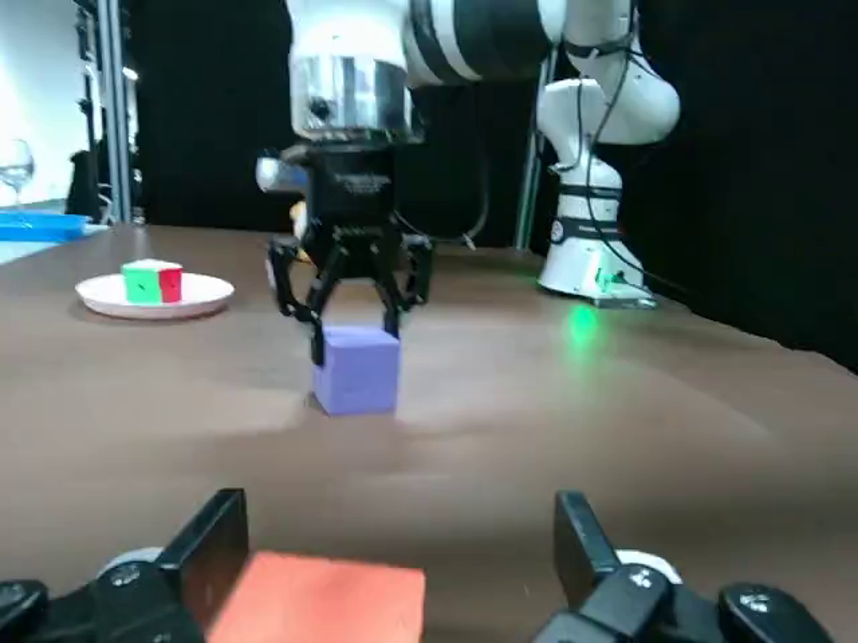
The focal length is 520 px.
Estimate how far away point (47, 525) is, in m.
0.273
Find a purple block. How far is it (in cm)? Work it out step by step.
Pixel: (357, 370)
Opposite edges: (353, 414), (357, 326)
Size in the image = √((357 - 353)² + (414 - 326)²) = 88 px
Real size ≈ 7.4 cm
Distance from the camera = focal length · real size / size in the image = 520 · 7.4 / 88 = 43.7 cm
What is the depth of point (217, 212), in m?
1.446
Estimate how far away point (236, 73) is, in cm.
134.6
